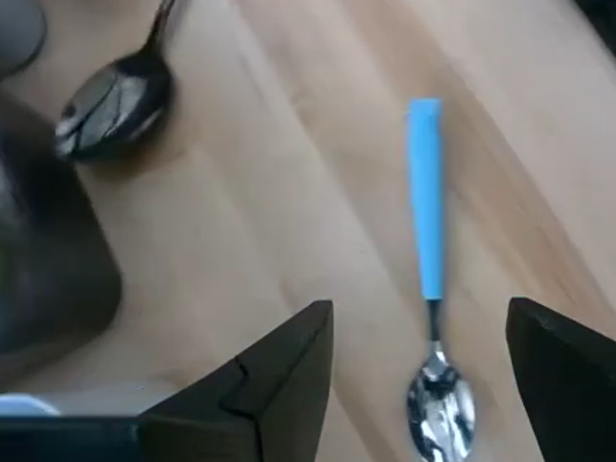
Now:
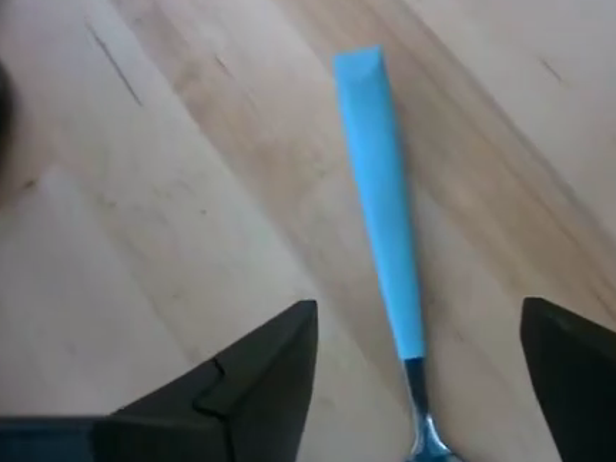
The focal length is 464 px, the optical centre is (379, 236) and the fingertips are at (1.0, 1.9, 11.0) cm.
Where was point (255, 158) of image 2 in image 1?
[339, 155]
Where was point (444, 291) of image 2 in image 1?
[457, 260]
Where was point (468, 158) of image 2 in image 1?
[483, 175]
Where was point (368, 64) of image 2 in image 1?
[428, 108]
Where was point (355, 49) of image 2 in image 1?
[422, 98]
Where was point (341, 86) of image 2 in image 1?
[412, 124]
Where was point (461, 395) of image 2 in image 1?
[461, 327]
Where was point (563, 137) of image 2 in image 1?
[549, 168]
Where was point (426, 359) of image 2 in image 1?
[441, 301]
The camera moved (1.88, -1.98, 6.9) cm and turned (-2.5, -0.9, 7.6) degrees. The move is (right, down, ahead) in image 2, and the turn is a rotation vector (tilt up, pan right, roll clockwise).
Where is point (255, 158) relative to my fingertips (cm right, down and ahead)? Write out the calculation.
Same point in image 1: (339, 155)
Lens distortion: small
Without the rotation = (339, 155) rotated by (2.5, 0.9, -7.6) degrees = (334, 140)
Parallax in x = 334 − 255 = 79 px
Pixels from centre = 334 − 379 = -45 px
Depth = (focal length × move right − pixels from centre × move ahead) / parallax = (464 × 1.88 − (-45) × 6.9) / 79 = (872.32 − (-310.5)) / 79 = 1182.82 / 79 = 15.0 cm
Right of the camera = (x − centre x) × depth / focal length = (255 − 379) × 15.0 / 464 = -4.0 cm
Down from the camera = (y − centre y) × depth / focal length = (158 − 236) × 15.0 / 464 = -2.5 cm
From the fingertips = (right, down, depth) − fingertips = (-4.0, -2.5, 15.0) − (1.0, 1.9, 11.0) = (-5.0, -4.4, 4.0) cm
If I closed now, would that point be between the fingertips? no
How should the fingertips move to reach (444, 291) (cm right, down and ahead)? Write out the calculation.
Same point in image 1: (457, 260)
Lens distortion: small
Without the rotation = (457, 260) rotated by (2.5, 0.9, -7.6) degrees = (466, 229)
Parallax in y = 229 − 291 = -62 px
Pixels from centre = 229 − 236 = -7 px
Depth = (focal length × move down − pixels from centre × move ahead) / parallax = (464 × (-1.98) − (-7) × 6.9) / (-62) = (-918.72 − (-48.3)) / (-62) = -870.42 / (-62) = 14.0 cm
Right of the camera = (x − centre x) × depth / focal length = (444 − 379) × 14.0 / 464 = 2.0 cm
Down from the camera = (y − centre y) × depth / focal length = (291 − 236) × 14.0 / 464 = 1.7 cm
From the fingertips = (right, down, depth) − fingertips = (2.0, 1.7, 14.0) − (1.0, 1.9, 11.0) = (1.0, -0.2, 3.0) cm
If I closed now, would that point be between the fingertips? no
